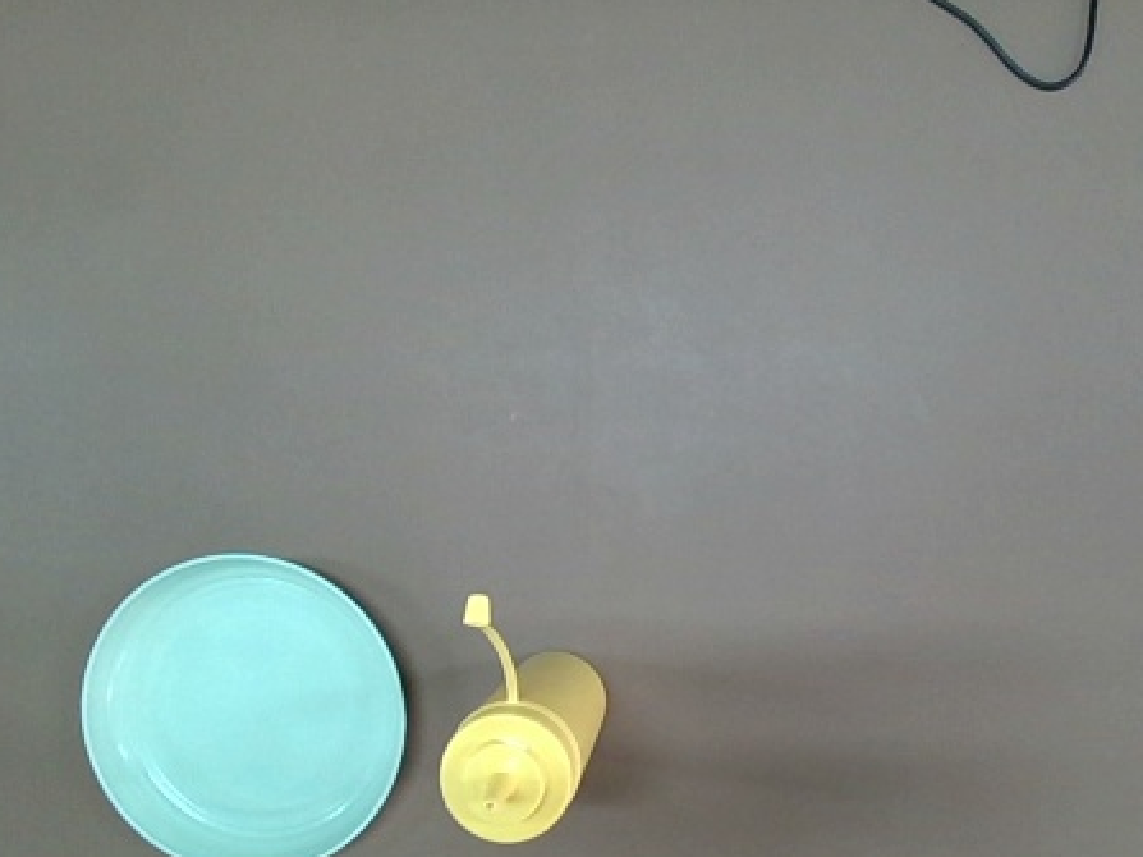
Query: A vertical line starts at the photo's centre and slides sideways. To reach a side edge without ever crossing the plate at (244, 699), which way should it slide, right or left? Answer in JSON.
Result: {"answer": "right"}
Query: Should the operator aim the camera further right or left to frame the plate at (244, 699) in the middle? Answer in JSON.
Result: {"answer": "left"}
